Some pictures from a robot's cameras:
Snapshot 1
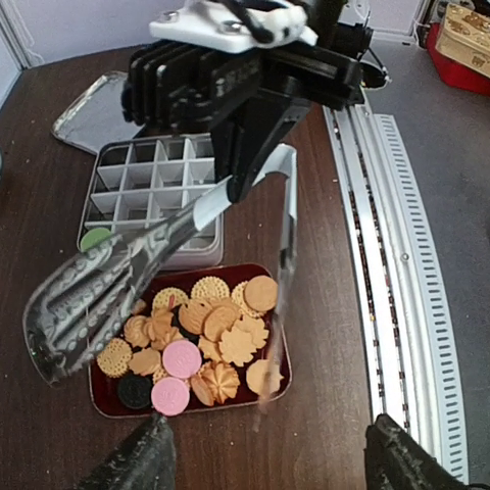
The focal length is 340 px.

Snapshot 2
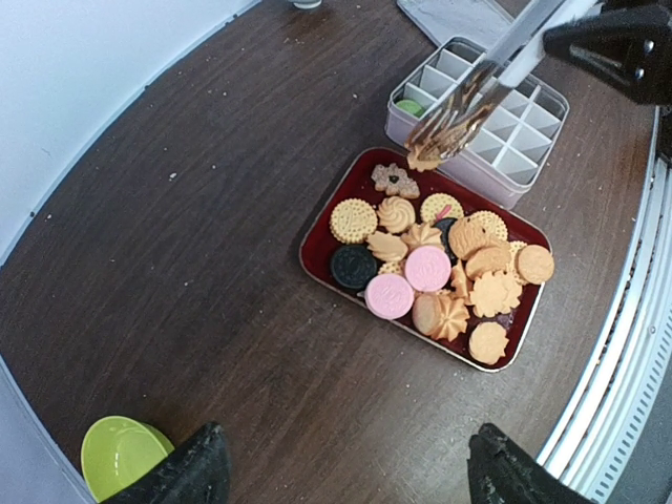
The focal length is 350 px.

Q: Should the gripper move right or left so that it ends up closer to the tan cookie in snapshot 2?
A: right
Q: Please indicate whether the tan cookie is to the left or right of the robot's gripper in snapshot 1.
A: left
